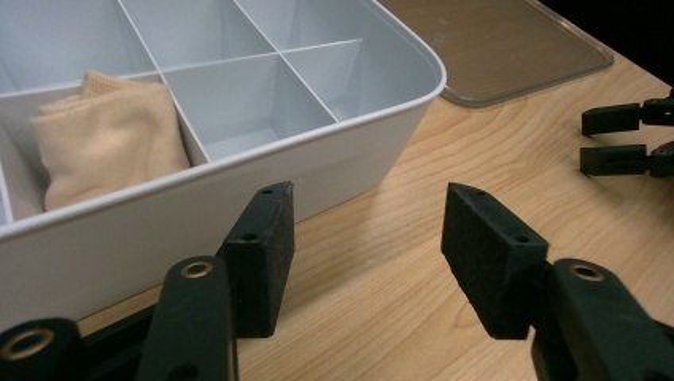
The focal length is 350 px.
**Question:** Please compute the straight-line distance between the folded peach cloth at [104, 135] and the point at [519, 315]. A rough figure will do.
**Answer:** 0.15m

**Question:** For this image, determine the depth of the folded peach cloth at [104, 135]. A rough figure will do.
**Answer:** 0.13m

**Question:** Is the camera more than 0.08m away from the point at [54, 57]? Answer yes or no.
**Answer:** Yes

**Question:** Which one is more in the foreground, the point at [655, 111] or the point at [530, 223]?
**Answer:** The point at [530, 223]

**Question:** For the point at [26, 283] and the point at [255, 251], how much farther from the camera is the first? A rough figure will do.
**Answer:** 0.03m

